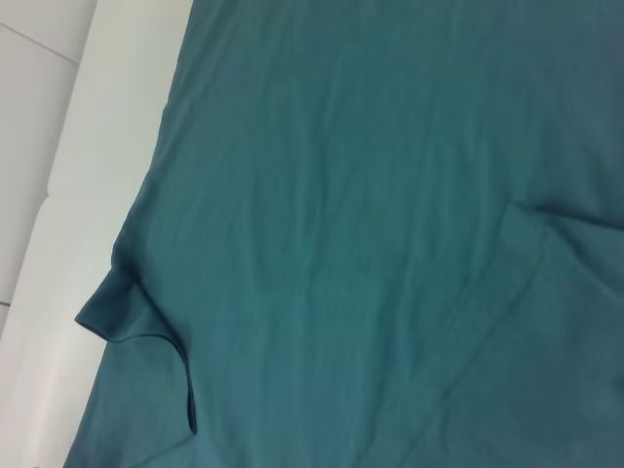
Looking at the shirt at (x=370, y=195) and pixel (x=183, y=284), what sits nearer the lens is the shirt at (x=370, y=195).
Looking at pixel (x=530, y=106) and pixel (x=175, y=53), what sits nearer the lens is pixel (x=530, y=106).
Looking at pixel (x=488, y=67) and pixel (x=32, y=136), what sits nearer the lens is pixel (x=488, y=67).
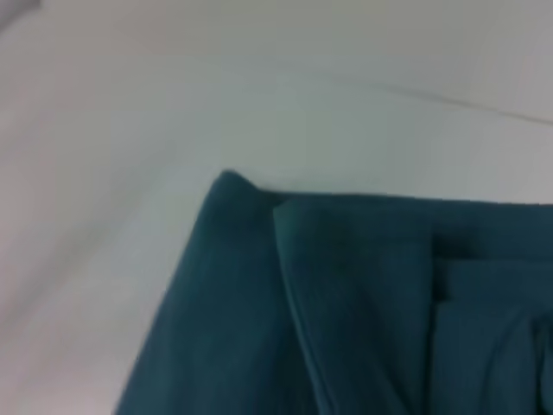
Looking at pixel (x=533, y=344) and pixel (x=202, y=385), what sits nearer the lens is pixel (x=533, y=344).
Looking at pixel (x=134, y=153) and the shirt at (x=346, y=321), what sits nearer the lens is the shirt at (x=346, y=321).
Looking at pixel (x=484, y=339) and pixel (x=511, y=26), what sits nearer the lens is pixel (x=484, y=339).
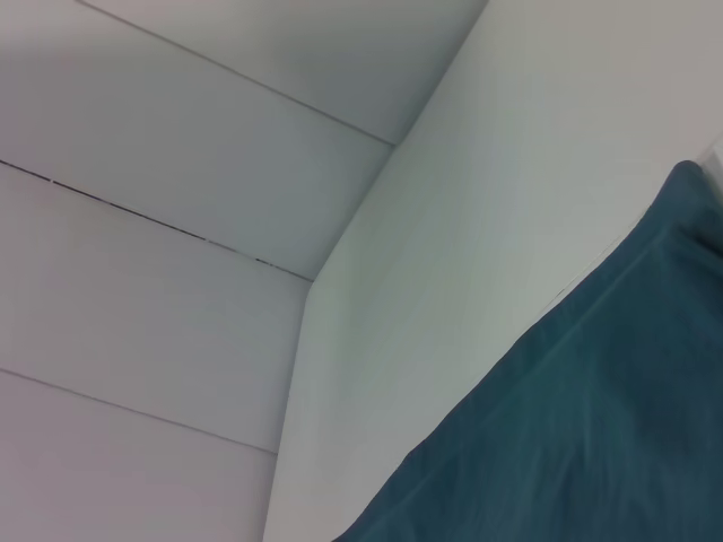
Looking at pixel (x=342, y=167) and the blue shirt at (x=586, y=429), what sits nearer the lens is the blue shirt at (x=586, y=429).
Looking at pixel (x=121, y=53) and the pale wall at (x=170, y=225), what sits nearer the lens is pixel (x=121, y=53).
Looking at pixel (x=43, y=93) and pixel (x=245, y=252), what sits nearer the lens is pixel (x=43, y=93).
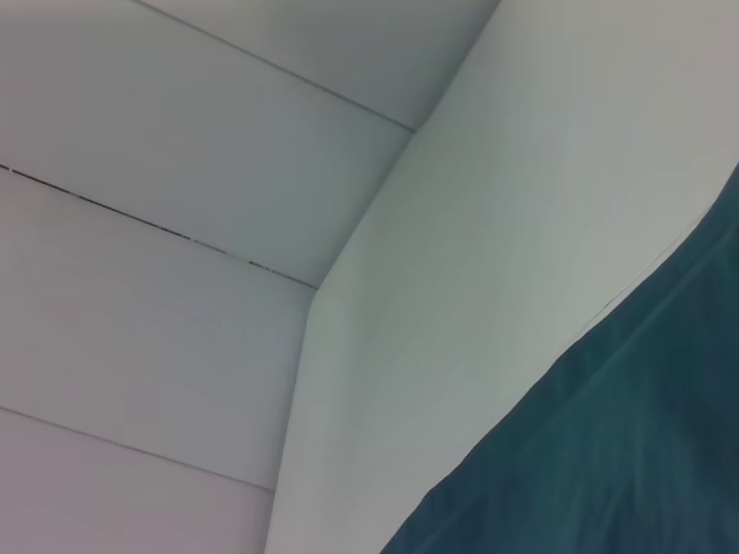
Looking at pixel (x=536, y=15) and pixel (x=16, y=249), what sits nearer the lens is pixel (x=536, y=15).
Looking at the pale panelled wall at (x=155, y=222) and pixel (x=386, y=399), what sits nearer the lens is pixel (x=386, y=399).
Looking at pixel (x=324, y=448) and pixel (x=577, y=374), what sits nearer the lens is pixel (x=577, y=374).
